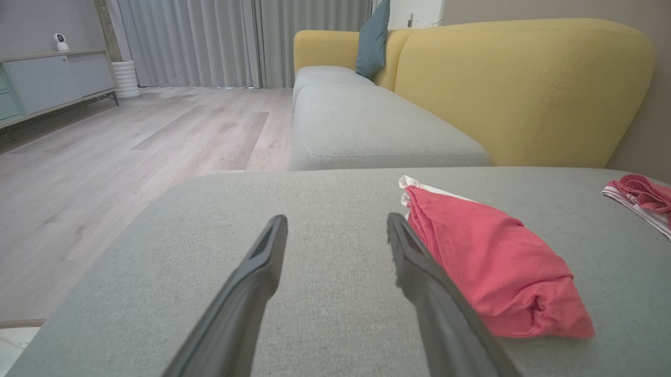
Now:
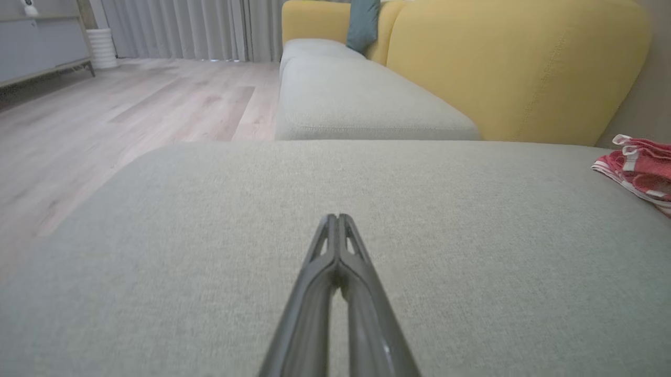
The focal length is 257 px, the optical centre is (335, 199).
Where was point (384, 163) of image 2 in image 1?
[398, 193]
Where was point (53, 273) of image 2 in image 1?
[101, 304]
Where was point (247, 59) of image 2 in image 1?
[261, 86]
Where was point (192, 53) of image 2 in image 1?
[209, 81]
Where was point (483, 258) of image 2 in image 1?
hidden
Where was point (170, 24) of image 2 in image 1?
[189, 56]
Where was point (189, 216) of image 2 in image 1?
[221, 249]
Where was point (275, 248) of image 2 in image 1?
[301, 280]
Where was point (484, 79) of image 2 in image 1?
[491, 105]
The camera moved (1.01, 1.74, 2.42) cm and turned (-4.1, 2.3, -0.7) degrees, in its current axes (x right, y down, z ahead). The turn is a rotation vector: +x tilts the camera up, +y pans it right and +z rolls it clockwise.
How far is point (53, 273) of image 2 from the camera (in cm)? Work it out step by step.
Same point in image 1: (101, 304)
Lens distortion: too large to triangulate
Depth ≈ 21.2 cm
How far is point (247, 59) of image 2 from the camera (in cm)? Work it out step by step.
Same point in image 1: (261, 86)
Lens distortion: small
Without the rotation = (261, 86) rotated by (4.1, -2.3, 0.7) degrees = (248, 61)
Disparity in y = 61 − 59 = 2 px, too small to triangulate
Depth ≈ 328.8 cm
